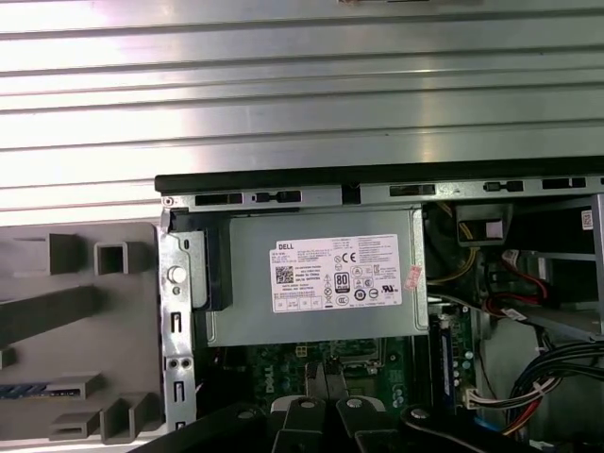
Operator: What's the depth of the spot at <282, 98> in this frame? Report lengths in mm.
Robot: 387
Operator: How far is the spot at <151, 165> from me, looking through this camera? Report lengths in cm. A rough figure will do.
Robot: 38
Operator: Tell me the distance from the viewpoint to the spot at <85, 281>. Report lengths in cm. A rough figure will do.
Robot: 37
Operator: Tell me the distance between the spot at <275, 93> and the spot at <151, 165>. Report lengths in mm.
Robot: 147
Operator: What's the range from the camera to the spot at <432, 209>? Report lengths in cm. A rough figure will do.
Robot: 38
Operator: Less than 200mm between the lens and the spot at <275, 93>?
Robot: No.
